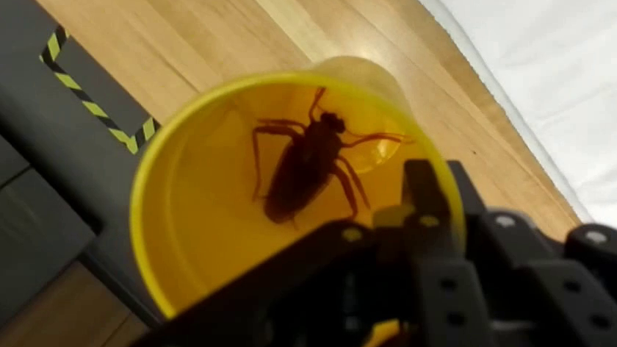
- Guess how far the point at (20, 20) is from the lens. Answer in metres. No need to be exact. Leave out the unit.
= 1.9
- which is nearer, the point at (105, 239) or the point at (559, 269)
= point at (559, 269)
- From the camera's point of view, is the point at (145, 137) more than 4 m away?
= no
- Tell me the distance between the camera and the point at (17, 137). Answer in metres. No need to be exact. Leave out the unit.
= 2.3
